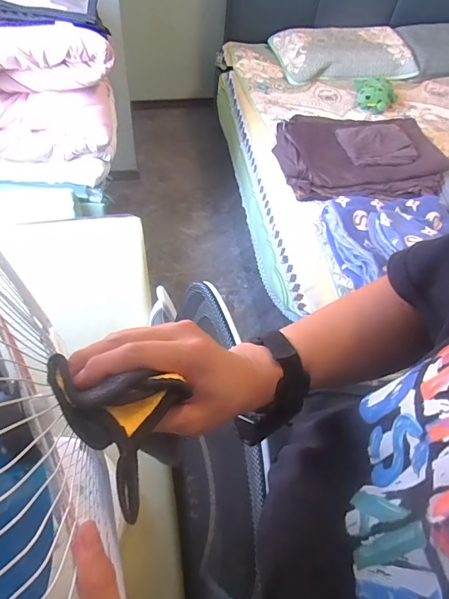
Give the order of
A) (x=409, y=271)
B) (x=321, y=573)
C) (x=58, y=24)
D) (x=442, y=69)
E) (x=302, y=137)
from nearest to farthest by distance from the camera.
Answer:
1. (x=321, y=573)
2. (x=409, y=271)
3. (x=58, y=24)
4. (x=302, y=137)
5. (x=442, y=69)

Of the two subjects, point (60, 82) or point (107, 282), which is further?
point (60, 82)

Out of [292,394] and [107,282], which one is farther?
[107,282]

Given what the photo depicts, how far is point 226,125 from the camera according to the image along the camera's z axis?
1948 millimetres

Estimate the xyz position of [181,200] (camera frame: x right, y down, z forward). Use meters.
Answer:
(-0.218, -0.497, 2.009)

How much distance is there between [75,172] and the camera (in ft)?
4.230

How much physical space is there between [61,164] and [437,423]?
130.5cm

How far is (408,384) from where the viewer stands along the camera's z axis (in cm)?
27.7

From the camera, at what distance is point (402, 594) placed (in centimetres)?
22.9

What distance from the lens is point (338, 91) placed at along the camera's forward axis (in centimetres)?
182.5

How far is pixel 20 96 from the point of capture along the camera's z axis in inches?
43.03

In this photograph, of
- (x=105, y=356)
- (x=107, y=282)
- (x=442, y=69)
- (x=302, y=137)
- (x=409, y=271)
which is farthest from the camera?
(x=442, y=69)

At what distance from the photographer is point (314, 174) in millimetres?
1395

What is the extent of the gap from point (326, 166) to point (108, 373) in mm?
1328

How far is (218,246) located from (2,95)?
99.0 centimetres

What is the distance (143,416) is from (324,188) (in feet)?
4.240

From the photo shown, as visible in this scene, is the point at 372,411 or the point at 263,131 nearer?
the point at 372,411

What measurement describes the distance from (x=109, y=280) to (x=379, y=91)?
1504 mm

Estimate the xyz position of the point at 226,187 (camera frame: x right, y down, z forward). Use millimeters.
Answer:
(5, -578, 2078)

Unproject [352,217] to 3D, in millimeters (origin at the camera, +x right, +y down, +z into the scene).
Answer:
(403, -262, 1293)

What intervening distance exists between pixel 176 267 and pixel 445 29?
1.833 metres

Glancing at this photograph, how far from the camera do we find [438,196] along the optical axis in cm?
141.6

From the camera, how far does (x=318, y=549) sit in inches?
12.16
